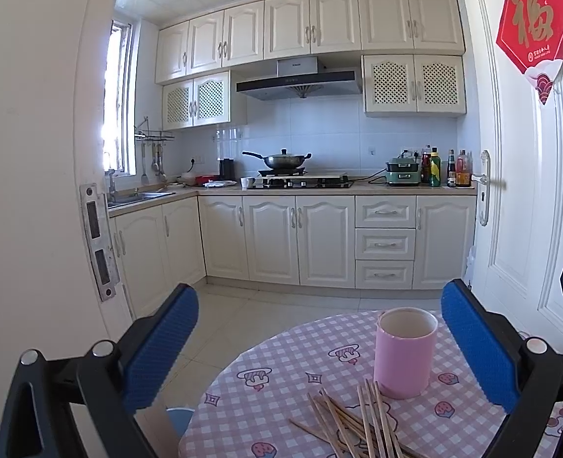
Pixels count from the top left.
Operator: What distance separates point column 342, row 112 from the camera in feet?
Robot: 7.5
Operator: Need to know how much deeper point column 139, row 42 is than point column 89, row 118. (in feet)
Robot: 5.9
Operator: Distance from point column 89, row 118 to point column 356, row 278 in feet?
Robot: 6.4
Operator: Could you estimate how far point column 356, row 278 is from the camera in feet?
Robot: 6.7
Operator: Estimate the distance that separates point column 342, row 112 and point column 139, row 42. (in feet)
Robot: 6.2
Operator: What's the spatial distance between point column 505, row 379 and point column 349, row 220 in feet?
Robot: 6.3
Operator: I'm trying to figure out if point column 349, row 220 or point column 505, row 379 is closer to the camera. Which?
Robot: point column 505, row 379
